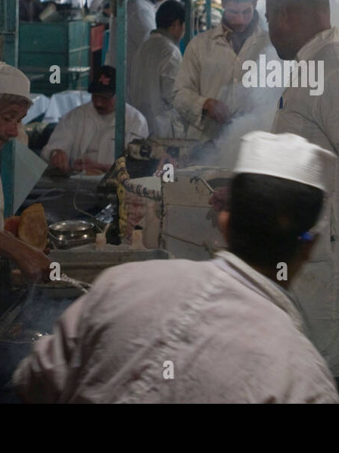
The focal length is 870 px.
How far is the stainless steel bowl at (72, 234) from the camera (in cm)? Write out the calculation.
Edge pixels: (48, 238), (97, 230)
Actual span ≈ 24.7 cm
Span in the image = √((97 − 48)² + (238 − 230)²) = 50 px
Distance = focal length × actual span / span in the image = 870 × 24.7 / 50 = 429.8 cm
